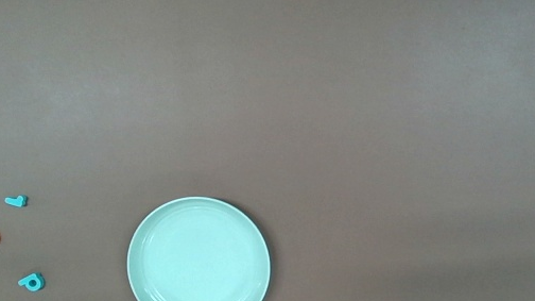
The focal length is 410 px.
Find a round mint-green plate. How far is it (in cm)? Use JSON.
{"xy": [197, 253], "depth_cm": 58.3}
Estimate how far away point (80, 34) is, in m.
0.546
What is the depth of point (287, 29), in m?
0.535
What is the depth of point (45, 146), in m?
0.572
